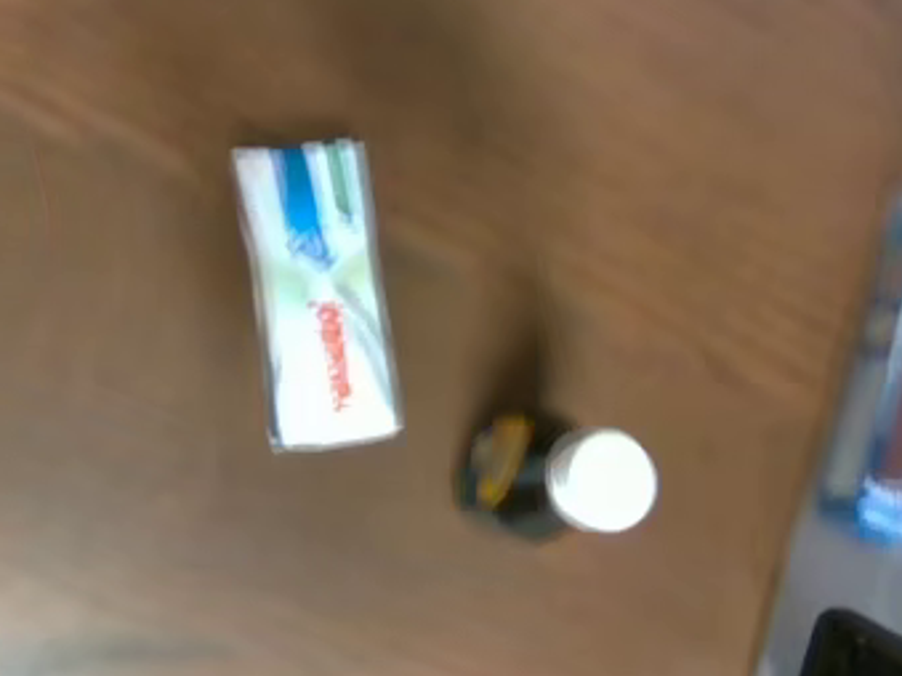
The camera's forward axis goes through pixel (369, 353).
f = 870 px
<question>Relative to the camera, where is the white Panadol packet? Axes are x right, y up, z forward; units are centimeters.</question>
<answer>(-2.7, 5.3, 35.3)</answer>
